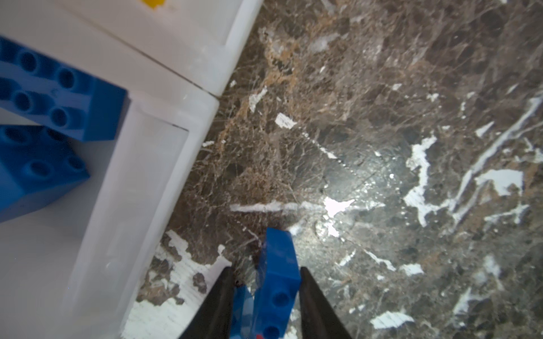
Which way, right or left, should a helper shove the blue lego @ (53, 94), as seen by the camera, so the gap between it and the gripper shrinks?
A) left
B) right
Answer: B
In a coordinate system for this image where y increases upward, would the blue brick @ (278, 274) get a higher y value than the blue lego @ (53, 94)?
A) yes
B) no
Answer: B
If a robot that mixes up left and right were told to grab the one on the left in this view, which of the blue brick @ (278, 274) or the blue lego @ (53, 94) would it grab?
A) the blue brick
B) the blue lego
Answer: A
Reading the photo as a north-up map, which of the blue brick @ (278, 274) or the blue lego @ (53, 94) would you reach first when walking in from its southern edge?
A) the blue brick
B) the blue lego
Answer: A
